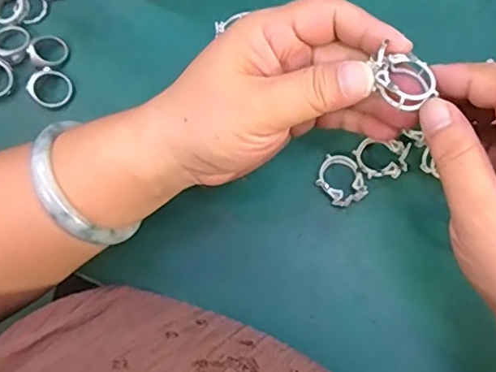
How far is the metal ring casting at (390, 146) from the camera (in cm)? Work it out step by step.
Edge pixels: (351, 152), (409, 152)
Actual span ≈ 3.5 cm
Span in the image = 409 − 351 = 58 px
Focal length ≈ 530 px
Distance from the camera = focal length × actual span ÷ span in the image = 530 × 3.5 ÷ 58 = 32.0 cm
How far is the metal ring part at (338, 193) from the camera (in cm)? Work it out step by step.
Edge pixels: (341, 154), (341, 207)
Actual span ≈ 3.2 cm
Span in the image = 207 − 154 = 53 px
Distance from the camera = focal length × actual span ÷ span in the image = 530 × 3.2 ÷ 53 = 32.0 cm
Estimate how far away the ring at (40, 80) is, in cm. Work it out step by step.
Edge pixels: (30, 76), (70, 100)
Actual span ≈ 3.0 cm
Span in the image = √((70 − 30)² + (100 − 76)²) = 47 px
Distance from the camera = focal length × actual span ÷ span in the image = 530 × 3.0 ÷ 47 = 33.8 cm
